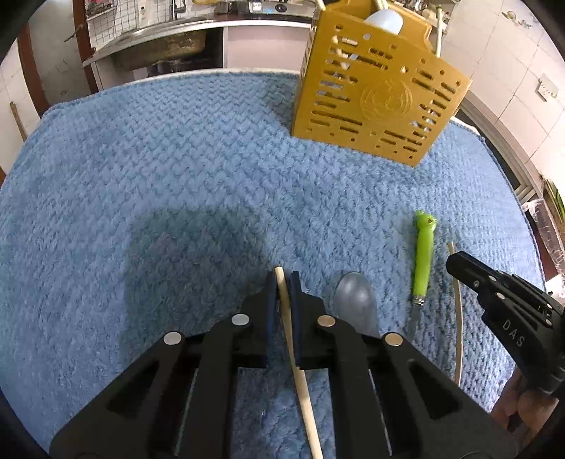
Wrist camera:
Q: Need to know if point <438, 73> is further from the camera than point <141, 141>. Write 1 for yes and 0 for no.
A: 0
Q: How far would I have to move to get from point <332, 252> to point <332, 177> in a straight line?
A: 7.1 cm
Q: Is point <332, 252> less than 10 cm out from the lens? Write 1 for yes and 0 for no.
A: 0
